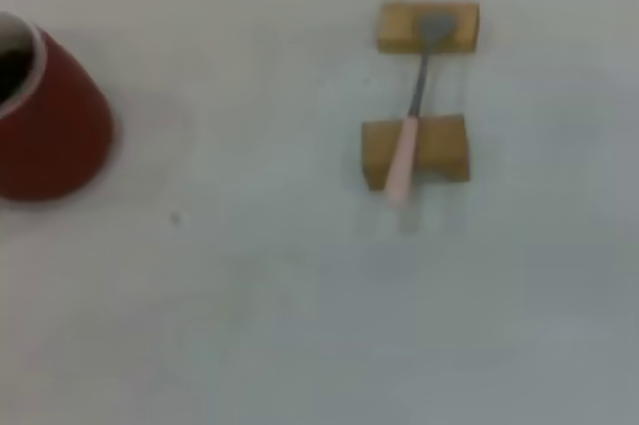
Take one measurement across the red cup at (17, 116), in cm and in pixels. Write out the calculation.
True size ≈ 10.6 cm
Edges: (17, 17), (17, 200)
Size in pixels = 200 - 17 = 183 px
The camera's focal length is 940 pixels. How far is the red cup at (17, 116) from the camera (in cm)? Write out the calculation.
Distance = focal length × true size / size in pixels = 940 × 10.6 / 183 = 54.4 cm
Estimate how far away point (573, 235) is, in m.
0.54
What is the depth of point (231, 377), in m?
0.54
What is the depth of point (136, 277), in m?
0.56
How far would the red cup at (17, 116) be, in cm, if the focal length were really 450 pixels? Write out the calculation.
Distance = focal length × true size / size in pixels = 450 × 10.6 / 183 = 26.1 cm
